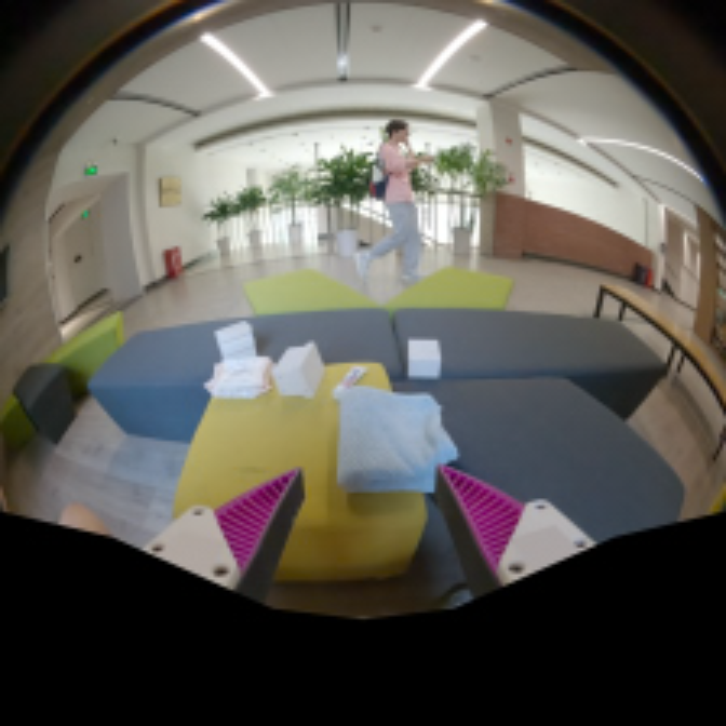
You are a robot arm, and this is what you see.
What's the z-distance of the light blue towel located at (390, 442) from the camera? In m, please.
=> ~0.444 m
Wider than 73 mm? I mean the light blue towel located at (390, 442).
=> yes
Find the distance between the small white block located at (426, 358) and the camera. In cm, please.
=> ~69.7 cm
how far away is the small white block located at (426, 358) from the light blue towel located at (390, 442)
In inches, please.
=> ~12.2 in
